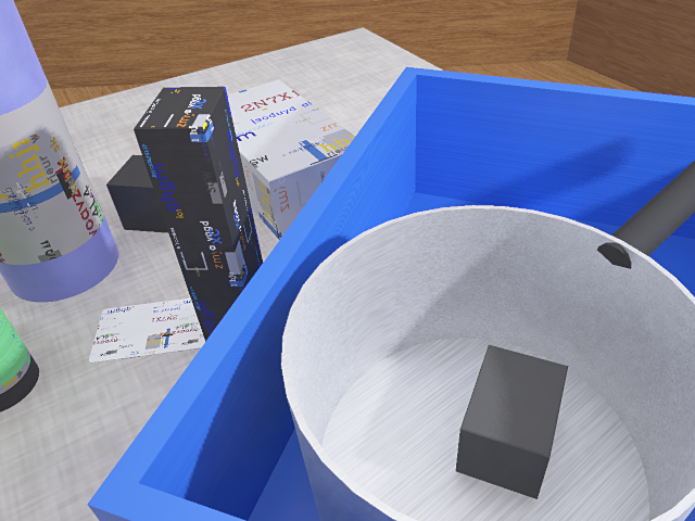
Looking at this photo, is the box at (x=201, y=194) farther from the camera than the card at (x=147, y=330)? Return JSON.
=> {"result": false}
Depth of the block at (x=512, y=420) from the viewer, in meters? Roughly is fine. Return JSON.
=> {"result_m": 0.31}
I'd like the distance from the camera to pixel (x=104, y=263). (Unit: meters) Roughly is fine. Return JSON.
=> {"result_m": 0.49}
